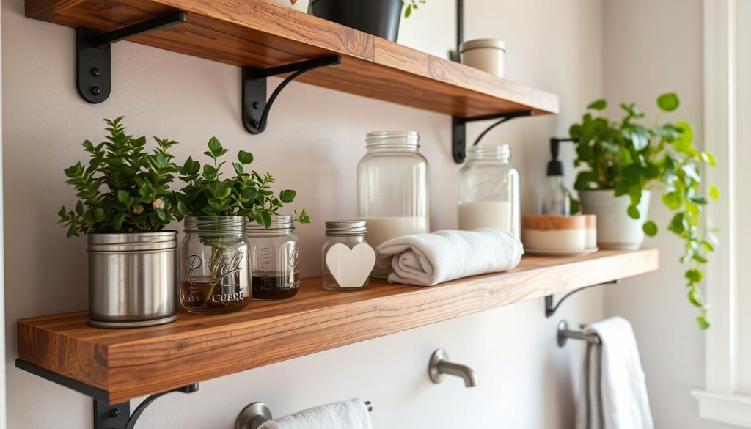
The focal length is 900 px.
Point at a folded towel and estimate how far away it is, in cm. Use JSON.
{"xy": [449, 254], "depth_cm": 129.6}
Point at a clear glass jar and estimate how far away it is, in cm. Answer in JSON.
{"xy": [392, 188], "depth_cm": 144.3}
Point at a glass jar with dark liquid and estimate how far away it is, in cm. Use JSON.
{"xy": [215, 265], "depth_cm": 107.1}
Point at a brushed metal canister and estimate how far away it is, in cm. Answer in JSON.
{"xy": [132, 279], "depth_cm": 99.2}
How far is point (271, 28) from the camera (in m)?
1.091
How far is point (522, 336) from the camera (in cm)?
195.1
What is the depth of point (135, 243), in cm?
99.1
